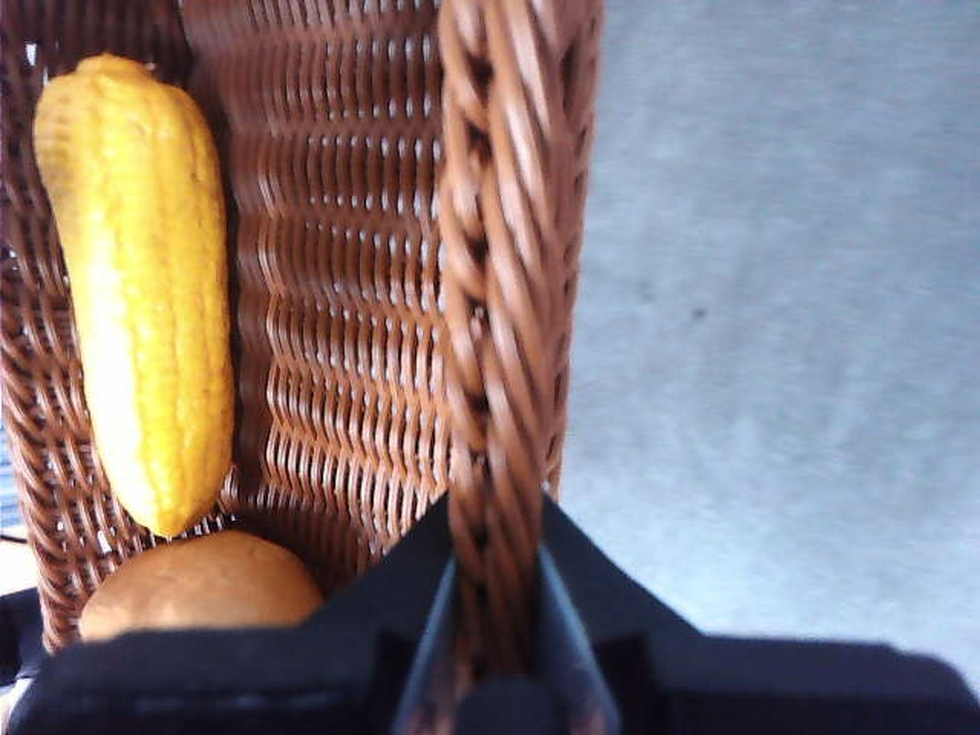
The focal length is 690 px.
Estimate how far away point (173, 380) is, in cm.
19.8
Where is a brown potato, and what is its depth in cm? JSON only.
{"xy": [199, 585], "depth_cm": 19.1}
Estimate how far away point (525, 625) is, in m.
0.095
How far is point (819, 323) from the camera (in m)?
0.263
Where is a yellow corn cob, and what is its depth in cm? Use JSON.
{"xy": [138, 284], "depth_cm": 18.8}
